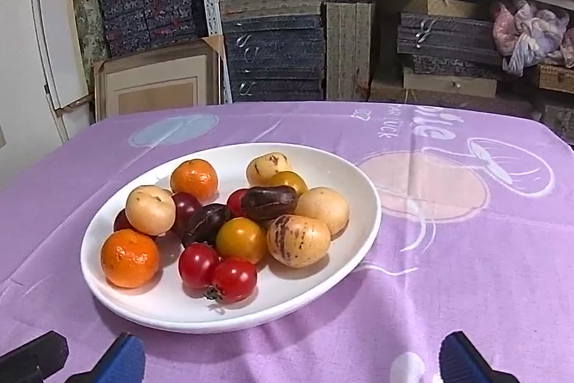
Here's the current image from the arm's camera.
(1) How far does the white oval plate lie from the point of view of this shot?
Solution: 0.249m
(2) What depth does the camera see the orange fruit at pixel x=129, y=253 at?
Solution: 0.247m
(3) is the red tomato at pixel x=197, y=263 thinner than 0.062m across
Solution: yes
